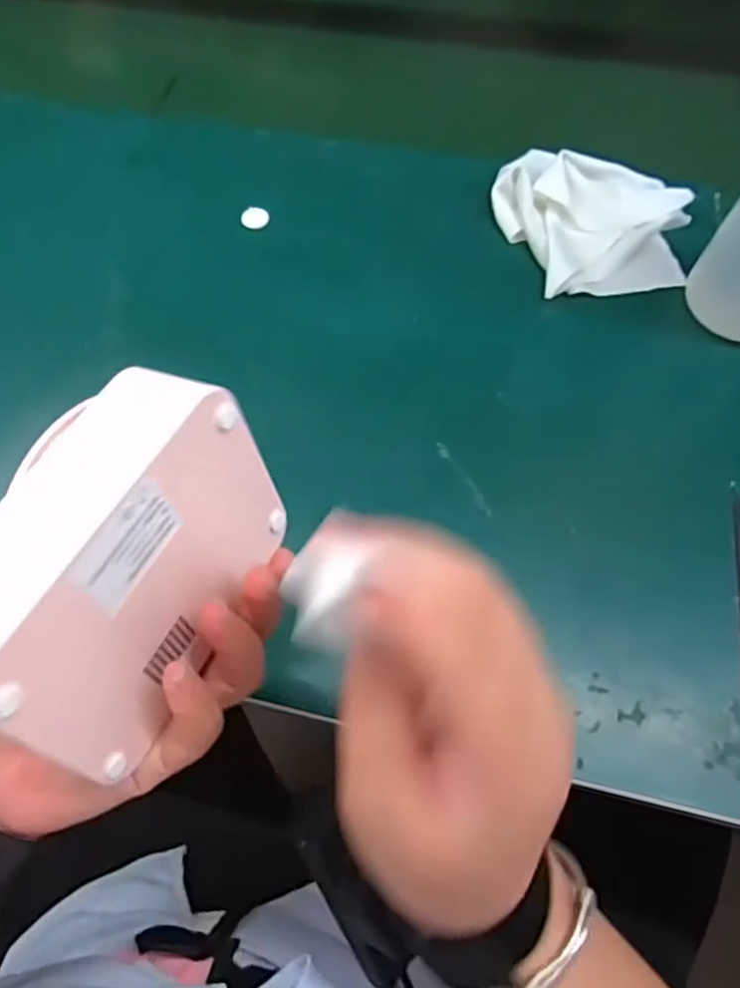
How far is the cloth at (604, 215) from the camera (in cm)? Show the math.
Opposite edges: (490, 197), (694, 197)
Actual size: about 14.9 cm
Size in pixels = 694 - 490 = 204 px
Focal length: about 660 px
Depth = focal length * actual size / size in pixels = 660 * 14.9 / 204 = 48.2 cm
